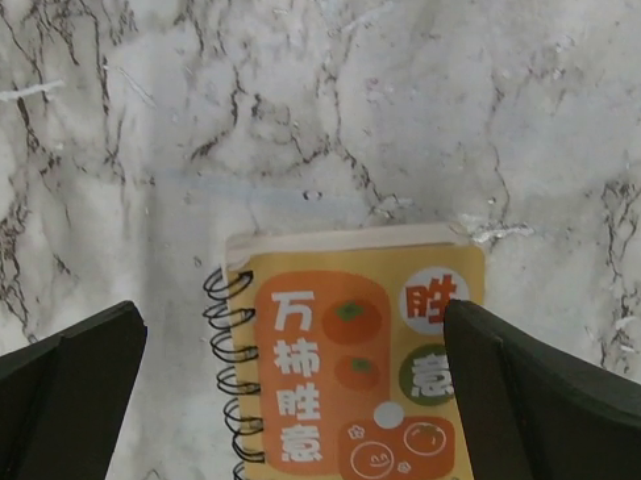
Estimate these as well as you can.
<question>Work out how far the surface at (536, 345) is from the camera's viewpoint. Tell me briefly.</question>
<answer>About 0.107 meters.</answer>
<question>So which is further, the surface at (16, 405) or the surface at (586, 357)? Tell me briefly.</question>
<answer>The surface at (586, 357) is further away.</answer>
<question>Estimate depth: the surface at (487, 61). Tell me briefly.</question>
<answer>Depth: 0.151 meters.</answer>
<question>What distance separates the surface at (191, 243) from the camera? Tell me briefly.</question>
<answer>Its depth is about 0.169 meters.</answer>
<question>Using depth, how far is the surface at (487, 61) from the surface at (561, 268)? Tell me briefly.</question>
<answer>approx 0.069 meters</answer>
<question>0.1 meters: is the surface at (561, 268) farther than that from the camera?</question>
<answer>yes</answer>
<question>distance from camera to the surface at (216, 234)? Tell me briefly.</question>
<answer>Its depth is about 0.168 meters.</answer>
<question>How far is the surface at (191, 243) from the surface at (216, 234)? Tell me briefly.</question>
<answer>Estimated: 0.009 meters.</answer>
